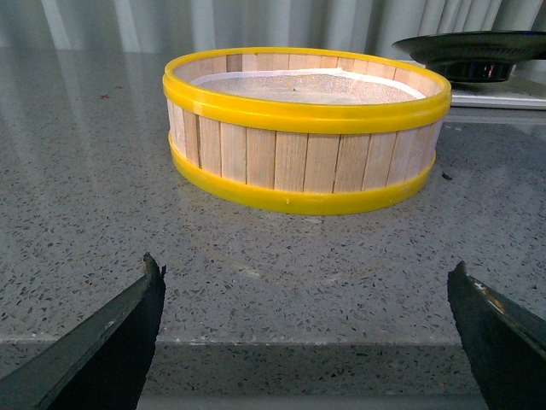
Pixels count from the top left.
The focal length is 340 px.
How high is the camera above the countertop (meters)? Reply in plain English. It's 0.116 meters up.
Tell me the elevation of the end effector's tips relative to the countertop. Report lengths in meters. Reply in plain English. The drop is 0.044 meters.
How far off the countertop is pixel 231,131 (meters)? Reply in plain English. It's 0.048 meters up.
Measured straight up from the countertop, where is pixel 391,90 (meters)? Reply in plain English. Its height is 0.043 meters.
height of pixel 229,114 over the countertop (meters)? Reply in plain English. It's 0.058 meters up.
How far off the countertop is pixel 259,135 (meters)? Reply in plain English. It's 0.049 meters up.
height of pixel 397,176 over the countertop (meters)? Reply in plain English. Its height is 0.023 meters.
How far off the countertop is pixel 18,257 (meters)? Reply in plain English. Its height is 0.000 meters.
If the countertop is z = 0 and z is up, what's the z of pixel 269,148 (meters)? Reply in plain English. Its height is 0.042 meters.
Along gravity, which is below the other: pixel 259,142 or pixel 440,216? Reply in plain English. Pixel 440,216 is lower.
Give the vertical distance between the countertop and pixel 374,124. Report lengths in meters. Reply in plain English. It's 0.058 meters up.
